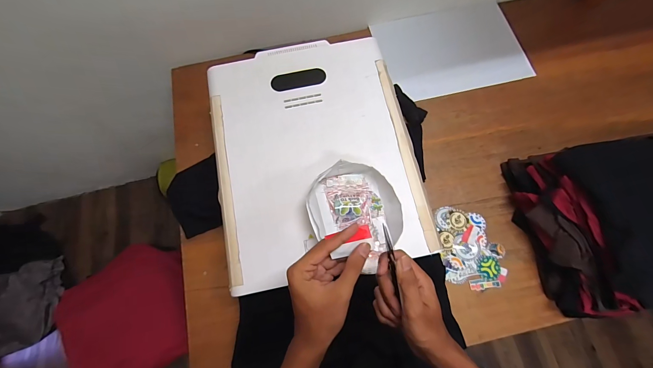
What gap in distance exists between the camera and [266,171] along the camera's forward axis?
59.7 centimetres

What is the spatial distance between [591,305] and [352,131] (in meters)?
0.60

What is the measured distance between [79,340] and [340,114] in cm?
97.2

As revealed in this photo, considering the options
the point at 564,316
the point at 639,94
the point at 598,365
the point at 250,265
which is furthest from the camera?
the point at 598,365

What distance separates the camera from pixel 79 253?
4.984 feet

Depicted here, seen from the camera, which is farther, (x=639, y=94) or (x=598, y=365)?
(x=598, y=365)

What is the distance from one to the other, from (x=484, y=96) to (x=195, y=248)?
2.861 feet

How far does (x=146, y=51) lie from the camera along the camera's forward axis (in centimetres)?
172.1

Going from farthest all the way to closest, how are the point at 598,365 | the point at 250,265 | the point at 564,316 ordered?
the point at 598,365 → the point at 564,316 → the point at 250,265

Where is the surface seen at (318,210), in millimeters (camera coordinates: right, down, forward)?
(-14, 49, 546)

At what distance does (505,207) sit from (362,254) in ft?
1.82

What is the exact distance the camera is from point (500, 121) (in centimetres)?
79.0

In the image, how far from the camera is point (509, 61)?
880 mm

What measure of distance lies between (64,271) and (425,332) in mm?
1871

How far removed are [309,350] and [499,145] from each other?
2.356 ft

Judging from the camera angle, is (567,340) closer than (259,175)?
No

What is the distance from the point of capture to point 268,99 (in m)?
0.64

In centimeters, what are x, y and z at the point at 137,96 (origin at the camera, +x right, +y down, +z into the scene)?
(-111.7, -51.7, 172.4)

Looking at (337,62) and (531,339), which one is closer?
(337,62)

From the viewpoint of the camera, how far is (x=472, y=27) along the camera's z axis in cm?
92.8

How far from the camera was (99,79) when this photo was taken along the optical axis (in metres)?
1.56

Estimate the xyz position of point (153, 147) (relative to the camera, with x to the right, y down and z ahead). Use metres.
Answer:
(-1.077, -0.227, 1.814)

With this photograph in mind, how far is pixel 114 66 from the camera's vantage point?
5.283 ft
